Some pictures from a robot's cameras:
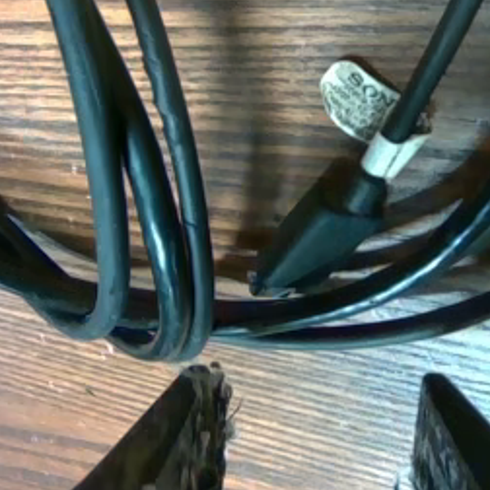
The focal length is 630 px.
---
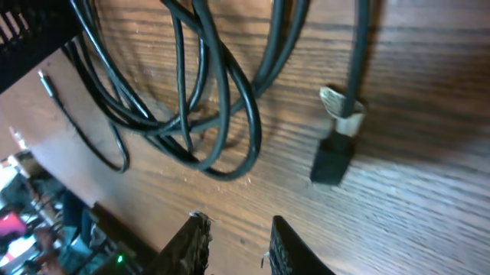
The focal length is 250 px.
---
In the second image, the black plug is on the right.
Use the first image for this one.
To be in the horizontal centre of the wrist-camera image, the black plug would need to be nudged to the left.
